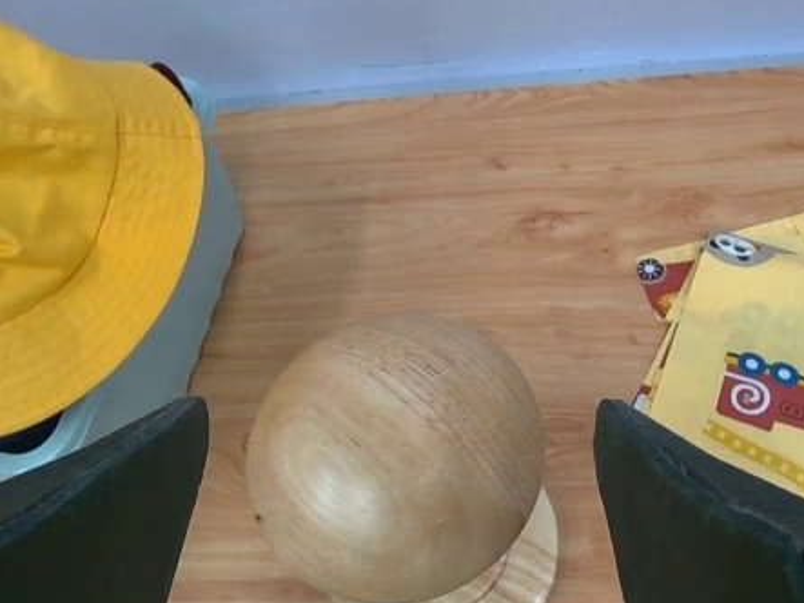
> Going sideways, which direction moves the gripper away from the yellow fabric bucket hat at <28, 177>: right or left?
right
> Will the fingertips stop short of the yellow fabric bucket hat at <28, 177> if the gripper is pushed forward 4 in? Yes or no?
yes
